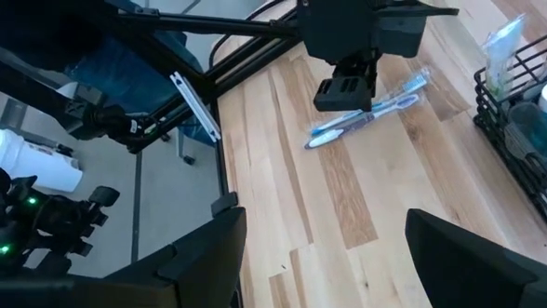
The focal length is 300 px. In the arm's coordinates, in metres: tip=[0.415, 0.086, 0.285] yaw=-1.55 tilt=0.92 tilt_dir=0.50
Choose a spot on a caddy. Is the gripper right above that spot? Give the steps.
Caddy: pixel (545, 141)
Where the gripper would land: (440, 277)
Error right in the image: about 0.114 m
Error up in the image: about 0.103 m
Image right, in the arm's axes = (cos(yaw), sin(yaw)) = (cos(-1.55), sin(-1.55)) = (0.021, -1.000)
Image up, in the arm's axes = (-sin(yaw), cos(yaw)) = (1.000, 0.021)
Move = error right * image right + error up * image up = 0.114 * (0.021, -1.000) + 0.103 * (1.000, 0.021) = (0.105, -0.112) m
New position = tip + move = (0.415, 0.086) + (0.105, -0.112) = (0.520, -0.026) m
Length of the move = sqrt(0.105^2 + (-0.112)^2) = 0.154 m
Lined up (within 0.02 m)? 0.154 >= 0.02, so no
